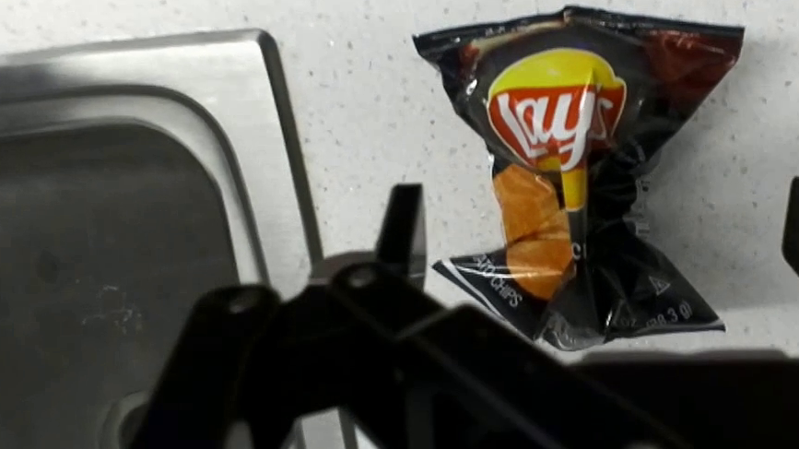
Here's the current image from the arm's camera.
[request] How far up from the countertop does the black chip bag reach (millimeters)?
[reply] 65 mm
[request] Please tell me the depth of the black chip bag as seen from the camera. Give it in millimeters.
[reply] 242 mm
